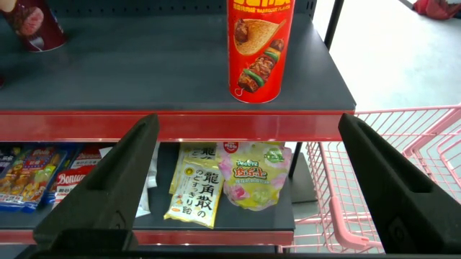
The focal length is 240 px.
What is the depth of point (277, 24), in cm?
21.8
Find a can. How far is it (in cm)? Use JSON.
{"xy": [260, 18], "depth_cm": 21.3}
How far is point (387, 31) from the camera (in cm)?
241.2
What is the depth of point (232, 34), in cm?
23.5
